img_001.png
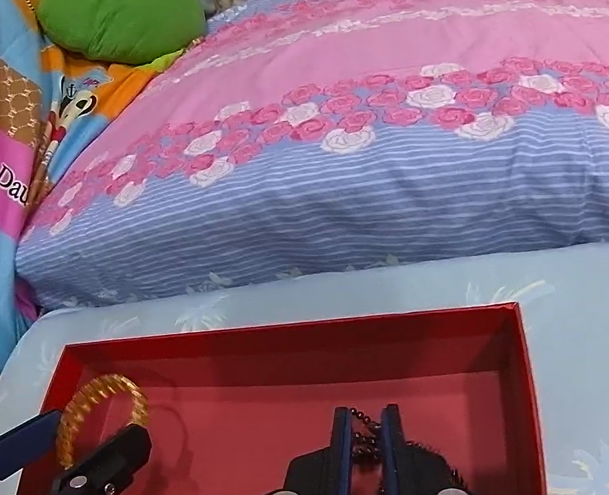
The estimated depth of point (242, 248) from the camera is 30 cm.
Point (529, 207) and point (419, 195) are 7 cm apart.
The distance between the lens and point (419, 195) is 24 cm.
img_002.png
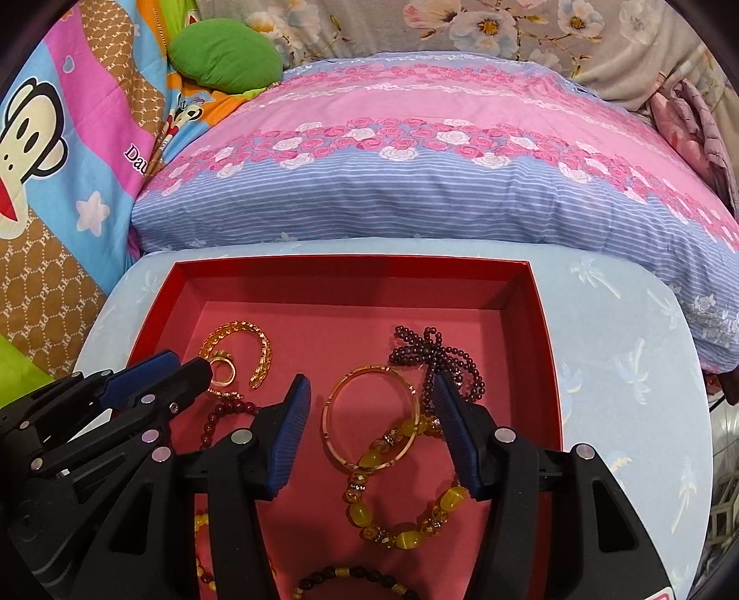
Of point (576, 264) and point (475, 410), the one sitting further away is point (576, 264).
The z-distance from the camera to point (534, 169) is 22 cm.
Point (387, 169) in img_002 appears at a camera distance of 24 cm.
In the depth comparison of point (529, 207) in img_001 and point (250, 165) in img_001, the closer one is point (529, 207) in img_001.
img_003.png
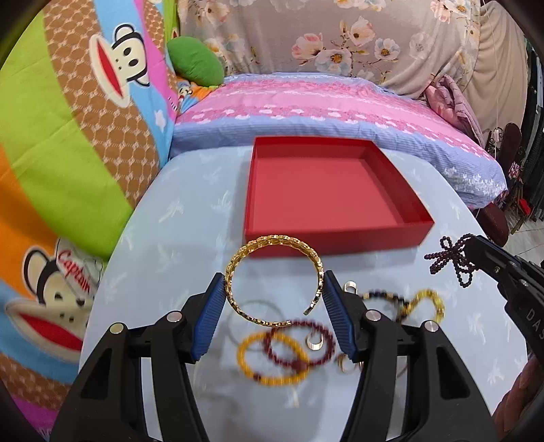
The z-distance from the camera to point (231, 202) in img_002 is 27 cm.
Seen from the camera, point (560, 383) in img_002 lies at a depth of 15 cm.
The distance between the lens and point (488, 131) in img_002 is 28 cm.
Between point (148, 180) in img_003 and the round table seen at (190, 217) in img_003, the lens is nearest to the round table seen at (190, 217) in img_003.
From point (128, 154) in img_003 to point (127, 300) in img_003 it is 25 cm.
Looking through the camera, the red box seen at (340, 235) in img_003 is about 22 cm away.
